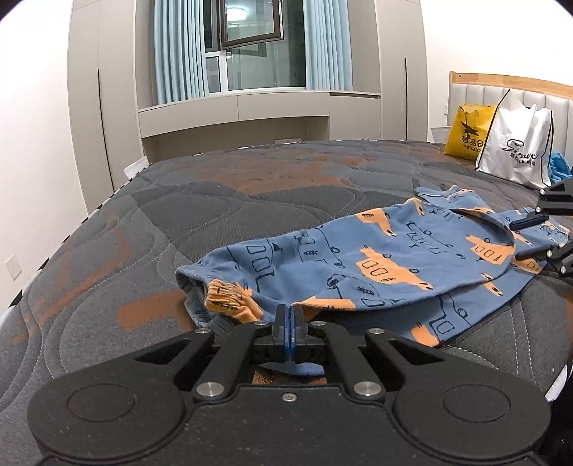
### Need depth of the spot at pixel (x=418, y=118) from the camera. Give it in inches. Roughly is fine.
approximately 80 in

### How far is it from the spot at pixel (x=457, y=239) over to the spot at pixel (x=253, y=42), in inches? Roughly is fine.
approximately 93 in

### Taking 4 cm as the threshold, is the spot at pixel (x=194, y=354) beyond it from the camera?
yes

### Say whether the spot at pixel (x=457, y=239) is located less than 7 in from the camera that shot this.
no

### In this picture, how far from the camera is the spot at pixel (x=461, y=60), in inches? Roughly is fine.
approximately 57 in

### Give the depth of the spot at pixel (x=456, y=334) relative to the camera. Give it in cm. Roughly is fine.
approximately 18 cm

